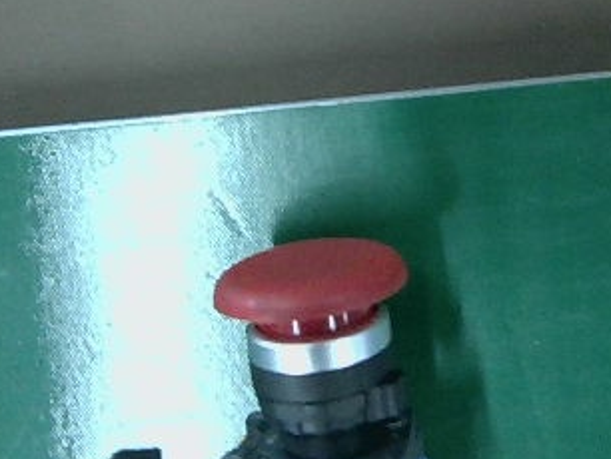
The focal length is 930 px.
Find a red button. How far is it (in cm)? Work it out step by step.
Location: (314, 290)
Opposite edges: (214, 298), (405, 281)
Apparent span = √((405 - 214)² + (298 - 281)²) = 192 px
Real span ≈ 4.0 cm
Distance = focal length × real span / apparent span = 930 × 4.0 / 192 = 19.4 cm
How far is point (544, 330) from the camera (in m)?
0.20
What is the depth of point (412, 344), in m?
0.21
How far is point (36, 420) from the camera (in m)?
0.22
